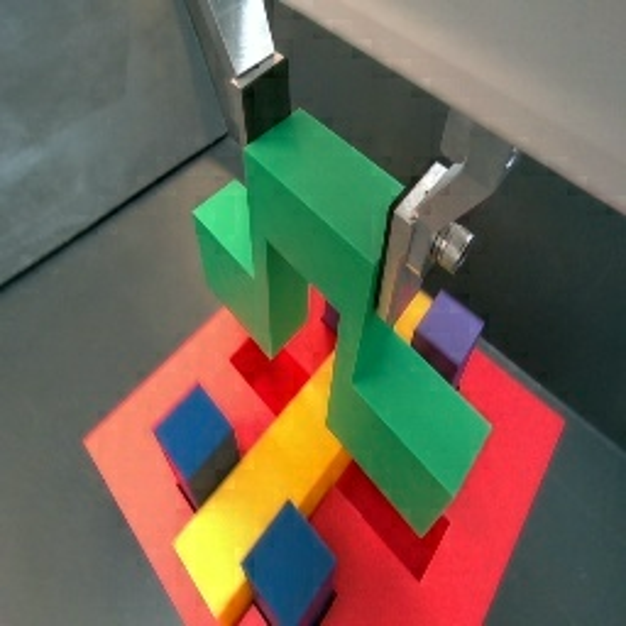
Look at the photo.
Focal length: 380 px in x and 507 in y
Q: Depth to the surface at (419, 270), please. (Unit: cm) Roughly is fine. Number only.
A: 11
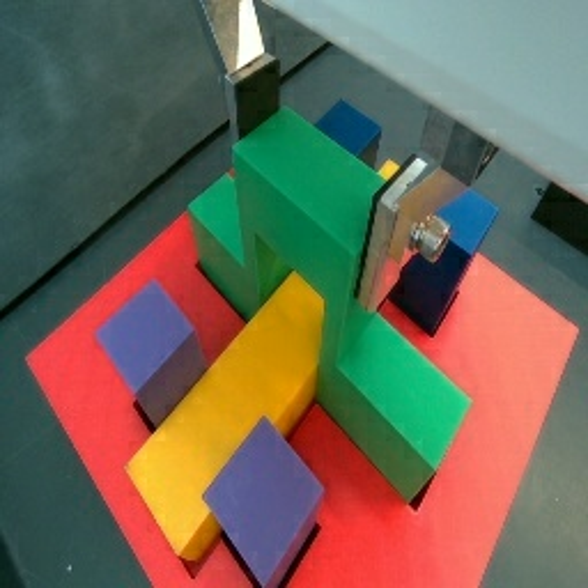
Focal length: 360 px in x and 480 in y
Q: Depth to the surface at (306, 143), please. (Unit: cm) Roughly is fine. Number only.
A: 14
